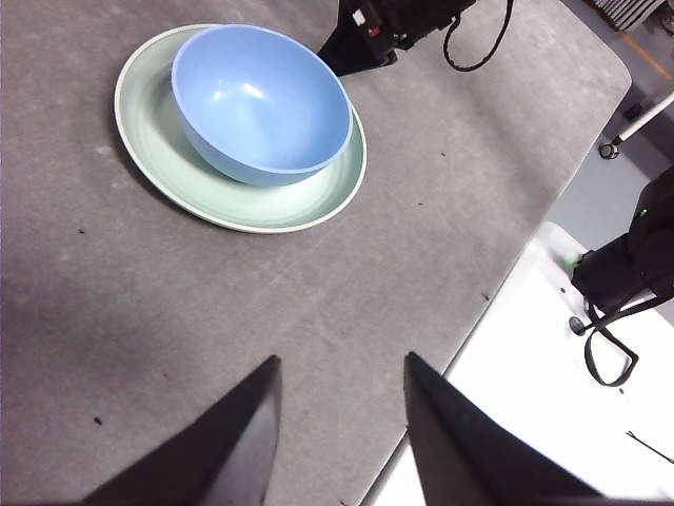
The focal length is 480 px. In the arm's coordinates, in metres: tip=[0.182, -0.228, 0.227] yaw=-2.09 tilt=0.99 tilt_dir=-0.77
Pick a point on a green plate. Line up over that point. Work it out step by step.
Green plate: pixel (159, 158)
Where the gripper would land: (224, 484)
Gap right in the picture ≈ -0.080 m
Gap up in the picture ≈ 0.211 m
Picture right, in the arm's axes = (cos(yaw), sin(yaw)) = (cos(-2.09), sin(-2.09)) = (-0.496, -0.868)
Picture up, in the arm's axes = (-sin(yaw), cos(yaw)) = (0.868, -0.496)
Move = gap right · picture right + gap up · picture up = -0.080 · (-0.496, -0.868) + 0.211 · (0.868, -0.496) = (0.223, -0.035) m
New position = tip + move = (0.182, -0.228) + (0.223, -0.035) = (0.405, -0.263) m
Distance to move = √(0.223² + (-0.035)²) = 0.226 m
Lined up before moving (within 0.02 m)? 0.226 ≥ 0.02, so no
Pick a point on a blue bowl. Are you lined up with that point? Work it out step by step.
Blue bowl: pixel (258, 100)
Where the gripper would land: (224, 484)
Gap right in the picture ≈ -0.016 m, after correcting for the viewing angle (in raw pixels, the point is right of the landing spot)
Gap up in the picture ≈ 0.303 m
Picture right, in the arm's axes = (cos(yaw), sin(yaw)) = (cos(-2.09), sin(-2.09)) = (-0.496, -0.868)
Picture up, in the arm's axes = (-sin(yaw), cos(yaw)) = (0.868, -0.496)
Move = gap right · picture right + gap up · picture up = -0.016 · (-0.496, -0.868) + 0.303 · (0.868, -0.496) = (0.271, -0.136) m
New position = tip + move = (0.182, -0.228) + (0.271, -0.136) = (0.453, -0.364) m
Distance to move = √(0.271² + (-0.136)²) = 0.303 m
Lined up (within 0.02 m)? 0.303 ≥ 0.02, so no
